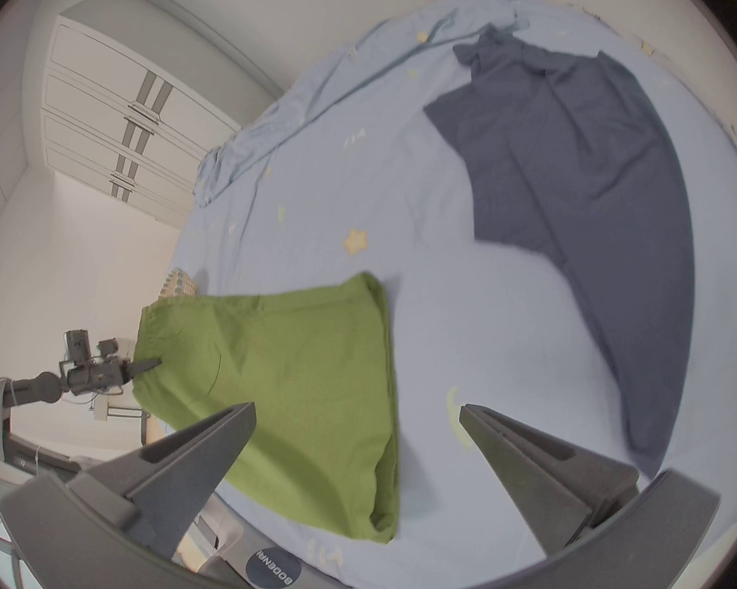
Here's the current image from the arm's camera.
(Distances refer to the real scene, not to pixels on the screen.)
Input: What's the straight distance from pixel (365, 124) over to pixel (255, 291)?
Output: Close to 38.4 centimeters.
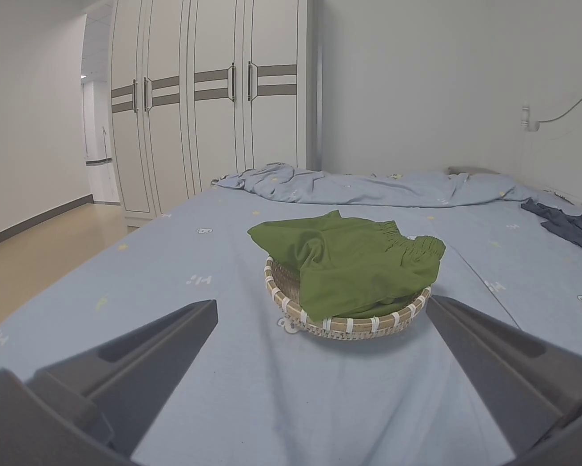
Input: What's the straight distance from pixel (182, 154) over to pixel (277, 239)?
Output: Close to 143.9 centimeters.
